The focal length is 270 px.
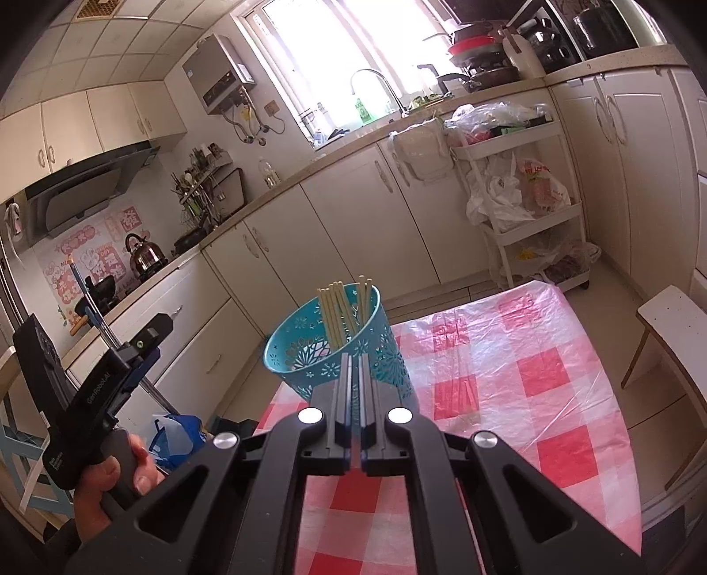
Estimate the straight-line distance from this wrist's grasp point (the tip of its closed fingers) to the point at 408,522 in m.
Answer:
0.191

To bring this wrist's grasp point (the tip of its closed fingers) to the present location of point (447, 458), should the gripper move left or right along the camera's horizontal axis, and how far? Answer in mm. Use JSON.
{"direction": "right", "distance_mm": 23}

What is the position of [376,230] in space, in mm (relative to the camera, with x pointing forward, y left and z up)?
(1111, -87, 272)

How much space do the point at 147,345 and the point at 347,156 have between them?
1006 mm

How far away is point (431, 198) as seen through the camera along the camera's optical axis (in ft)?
3.189

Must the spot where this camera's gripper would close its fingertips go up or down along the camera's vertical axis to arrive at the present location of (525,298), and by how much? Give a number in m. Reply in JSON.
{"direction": "up", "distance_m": 0.032}

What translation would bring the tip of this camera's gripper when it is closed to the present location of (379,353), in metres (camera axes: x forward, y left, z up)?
(0.096, -0.019, -0.011)

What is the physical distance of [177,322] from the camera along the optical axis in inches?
44.54

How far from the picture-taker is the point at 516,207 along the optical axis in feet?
2.314

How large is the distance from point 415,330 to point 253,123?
5.520 ft

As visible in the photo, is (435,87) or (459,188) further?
(435,87)

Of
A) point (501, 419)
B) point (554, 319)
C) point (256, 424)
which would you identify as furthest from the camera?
point (256, 424)

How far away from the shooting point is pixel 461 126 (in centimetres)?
61.0

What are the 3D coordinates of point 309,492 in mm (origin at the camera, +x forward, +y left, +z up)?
(259, 54, -233)

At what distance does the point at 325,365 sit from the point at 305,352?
4.03 inches

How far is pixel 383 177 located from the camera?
978 mm

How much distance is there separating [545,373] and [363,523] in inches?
9.93

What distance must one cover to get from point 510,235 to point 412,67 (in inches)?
46.29

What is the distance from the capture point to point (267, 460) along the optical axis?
0.198ft

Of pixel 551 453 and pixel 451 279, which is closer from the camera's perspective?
pixel 551 453

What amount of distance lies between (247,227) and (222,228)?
173mm

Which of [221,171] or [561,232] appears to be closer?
[561,232]

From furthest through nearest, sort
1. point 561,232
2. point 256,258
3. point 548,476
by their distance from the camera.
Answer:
point 256,258 > point 561,232 > point 548,476

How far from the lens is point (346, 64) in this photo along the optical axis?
3.907ft

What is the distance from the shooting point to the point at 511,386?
25.9 centimetres

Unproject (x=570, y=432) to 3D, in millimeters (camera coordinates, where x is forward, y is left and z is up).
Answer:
(171, -203, -129)

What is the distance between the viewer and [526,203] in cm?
73.3
